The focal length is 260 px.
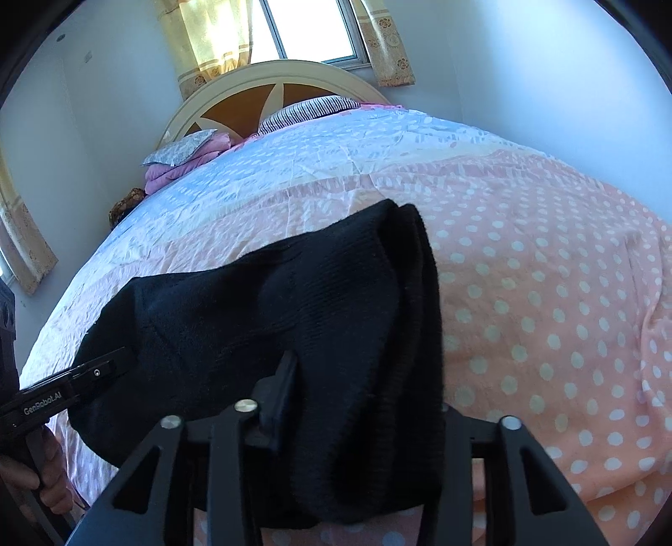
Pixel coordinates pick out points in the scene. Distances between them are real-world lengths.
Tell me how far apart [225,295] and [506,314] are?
0.160m

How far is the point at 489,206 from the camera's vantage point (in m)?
0.201

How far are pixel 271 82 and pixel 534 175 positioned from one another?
1.763m

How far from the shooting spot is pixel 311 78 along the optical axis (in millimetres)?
1297

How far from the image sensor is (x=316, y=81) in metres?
1.317

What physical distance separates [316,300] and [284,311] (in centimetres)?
2.0

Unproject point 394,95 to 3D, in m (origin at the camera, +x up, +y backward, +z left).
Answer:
(1.379, -1.431, -0.395)

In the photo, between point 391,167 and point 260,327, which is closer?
point 260,327

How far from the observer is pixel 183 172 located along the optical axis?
1.133 m

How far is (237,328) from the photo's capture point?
13.1 centimetres

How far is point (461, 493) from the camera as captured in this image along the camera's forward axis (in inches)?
1.61

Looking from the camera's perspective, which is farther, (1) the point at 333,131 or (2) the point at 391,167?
(1) the point at 333,131

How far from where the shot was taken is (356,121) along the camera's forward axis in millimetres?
801

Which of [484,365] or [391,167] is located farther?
[391,167]

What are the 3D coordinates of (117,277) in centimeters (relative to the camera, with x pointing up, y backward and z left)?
(2.4, -37.7, 44.6)

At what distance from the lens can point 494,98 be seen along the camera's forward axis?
109.4cm

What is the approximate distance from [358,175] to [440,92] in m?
1.859

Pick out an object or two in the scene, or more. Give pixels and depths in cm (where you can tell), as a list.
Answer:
- headboard (251, 100): 134.1 cm
- striped pillow (311, 107): 122.6 cm
- curtained window (311, 30)
- pants (251, 303): 13.7 cm
